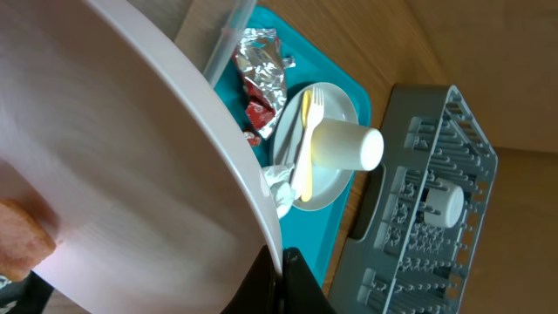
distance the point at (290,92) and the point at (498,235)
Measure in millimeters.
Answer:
around 1003 mm
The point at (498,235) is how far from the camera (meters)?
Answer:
around 0.964 m
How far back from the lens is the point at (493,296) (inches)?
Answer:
around 36.4 in
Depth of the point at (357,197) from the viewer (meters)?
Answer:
around 0.540 m
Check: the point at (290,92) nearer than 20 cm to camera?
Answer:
nope
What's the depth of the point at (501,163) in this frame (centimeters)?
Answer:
around 101.9 cm
